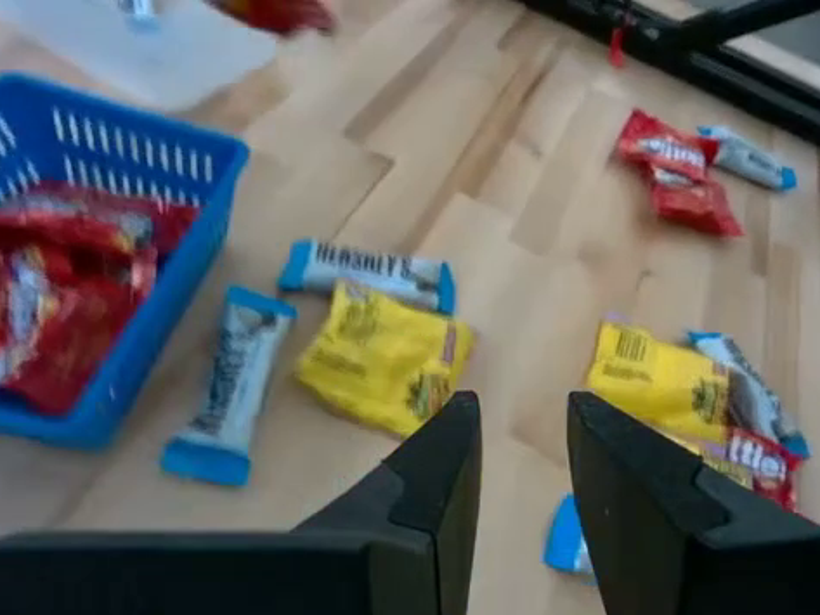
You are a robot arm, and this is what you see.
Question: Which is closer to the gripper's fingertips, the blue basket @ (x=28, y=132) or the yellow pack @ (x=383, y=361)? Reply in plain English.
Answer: Closer one's the yellow pack.

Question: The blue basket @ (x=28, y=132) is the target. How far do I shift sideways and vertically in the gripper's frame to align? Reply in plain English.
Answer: Move 21.8 cm left and 4.8 cm up.

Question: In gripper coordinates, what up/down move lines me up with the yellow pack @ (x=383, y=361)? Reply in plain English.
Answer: Move the gripper 5.3 cm down.

